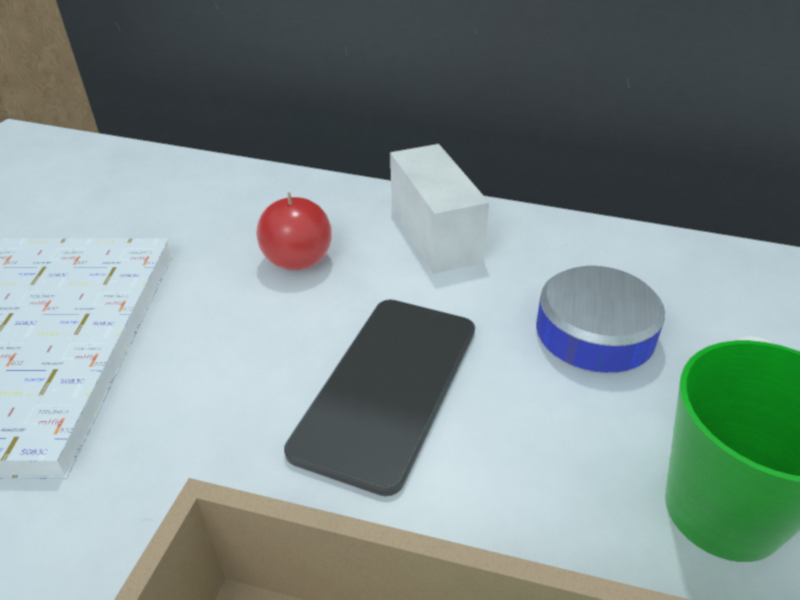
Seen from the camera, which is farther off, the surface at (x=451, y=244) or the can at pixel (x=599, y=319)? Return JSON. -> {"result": "surface at (x=451, y=244)"}
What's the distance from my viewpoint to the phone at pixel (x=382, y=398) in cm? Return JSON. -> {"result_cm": 43.3}
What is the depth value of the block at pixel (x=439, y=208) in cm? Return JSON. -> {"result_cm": 51.6}
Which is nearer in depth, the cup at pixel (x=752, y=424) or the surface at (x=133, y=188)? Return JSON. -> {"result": "cup at pixel (x=752, y=424)"}
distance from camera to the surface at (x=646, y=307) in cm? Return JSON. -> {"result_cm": 45.8}
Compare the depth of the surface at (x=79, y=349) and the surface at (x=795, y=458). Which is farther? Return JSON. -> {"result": "surface at (x=79, y=349)"}
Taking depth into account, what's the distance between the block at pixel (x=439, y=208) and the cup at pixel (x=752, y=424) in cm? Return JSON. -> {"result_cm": 26.0}
